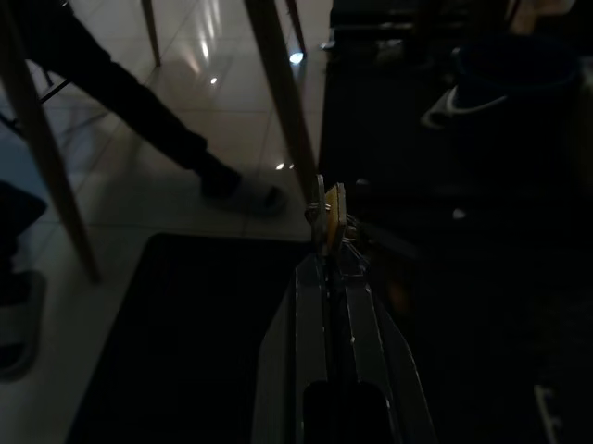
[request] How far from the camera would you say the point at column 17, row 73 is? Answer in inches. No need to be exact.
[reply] 24
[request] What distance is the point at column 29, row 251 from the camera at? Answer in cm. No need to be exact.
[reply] 104
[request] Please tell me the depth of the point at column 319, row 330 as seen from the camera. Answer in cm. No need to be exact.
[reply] 8
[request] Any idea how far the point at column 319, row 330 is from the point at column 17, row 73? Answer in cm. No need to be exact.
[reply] 74
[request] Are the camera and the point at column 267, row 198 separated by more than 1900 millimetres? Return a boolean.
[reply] False
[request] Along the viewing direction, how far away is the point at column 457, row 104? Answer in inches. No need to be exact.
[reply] 40
